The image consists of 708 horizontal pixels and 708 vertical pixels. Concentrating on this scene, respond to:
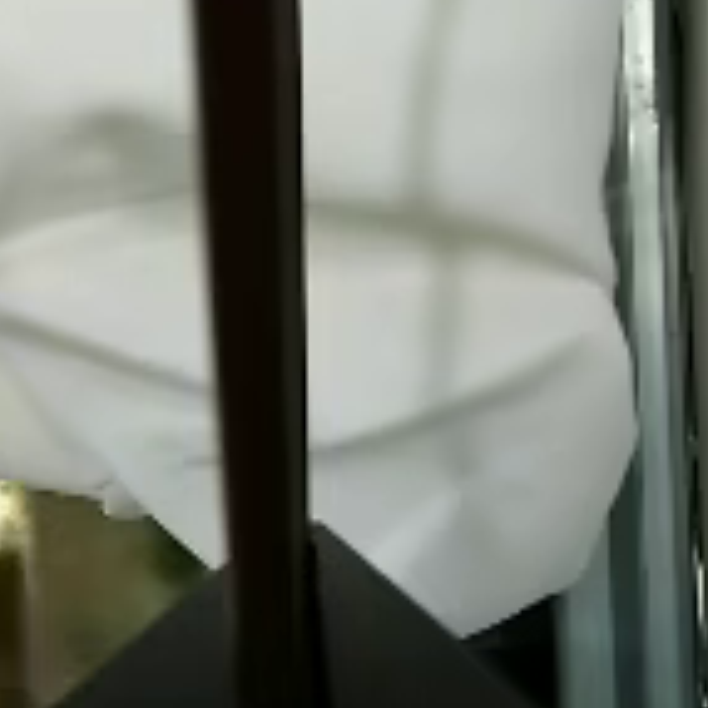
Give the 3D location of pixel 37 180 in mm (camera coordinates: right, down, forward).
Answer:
(-69, -38, 256)

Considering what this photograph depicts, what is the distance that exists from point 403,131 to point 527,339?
0.175ft

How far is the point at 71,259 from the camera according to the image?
0.255m

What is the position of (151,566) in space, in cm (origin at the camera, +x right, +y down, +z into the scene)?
(-4.8, 5.0, 27.6)

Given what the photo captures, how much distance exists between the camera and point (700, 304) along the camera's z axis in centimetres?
30.1

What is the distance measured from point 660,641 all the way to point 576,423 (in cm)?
6.8

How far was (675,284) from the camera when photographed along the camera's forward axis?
0.300 m

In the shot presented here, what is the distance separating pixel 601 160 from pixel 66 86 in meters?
0.124

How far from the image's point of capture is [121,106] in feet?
0.844

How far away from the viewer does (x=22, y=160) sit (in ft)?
0.834

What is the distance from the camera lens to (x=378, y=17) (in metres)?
0.267

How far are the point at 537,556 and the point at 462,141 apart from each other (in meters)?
0.095

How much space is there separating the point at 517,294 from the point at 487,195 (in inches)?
0.91

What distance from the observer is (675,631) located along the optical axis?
29.7cm

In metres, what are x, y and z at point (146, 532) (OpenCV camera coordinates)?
(-0.049, 0.042, 0.276)

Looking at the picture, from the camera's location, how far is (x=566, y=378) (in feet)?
0.872

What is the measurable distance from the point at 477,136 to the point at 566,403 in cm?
6.2

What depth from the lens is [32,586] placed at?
0.894 feet
